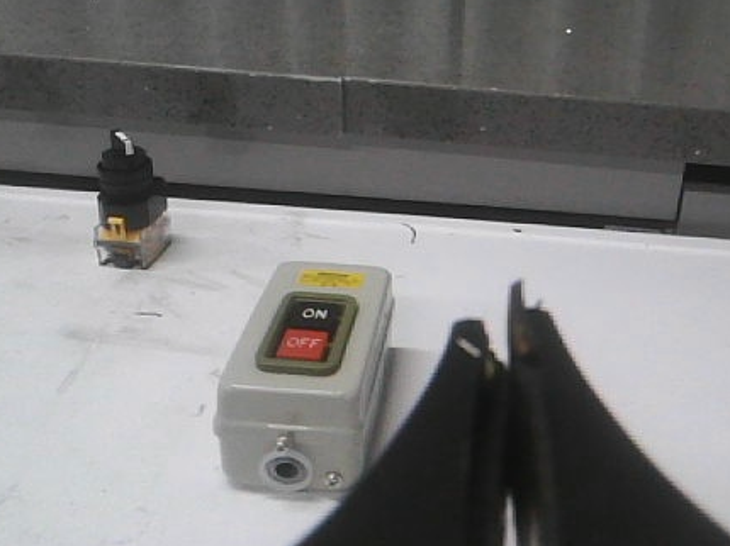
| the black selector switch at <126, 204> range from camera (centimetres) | 46.4 |
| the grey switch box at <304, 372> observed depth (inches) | 12.8 |
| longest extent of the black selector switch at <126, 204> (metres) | 0.073 |
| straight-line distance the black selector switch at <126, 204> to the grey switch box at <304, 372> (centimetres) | 19.8 |
